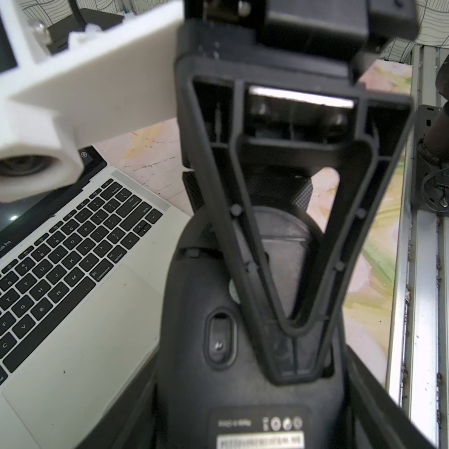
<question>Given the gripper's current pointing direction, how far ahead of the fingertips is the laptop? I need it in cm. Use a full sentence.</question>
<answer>The approach-axis offset between the TCP and the laptop is 15.0cm.</answer>
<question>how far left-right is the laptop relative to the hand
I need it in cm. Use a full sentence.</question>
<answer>Lining my fingers up with the laptop takes a sideways move of 23.8cm to the left.</answer>
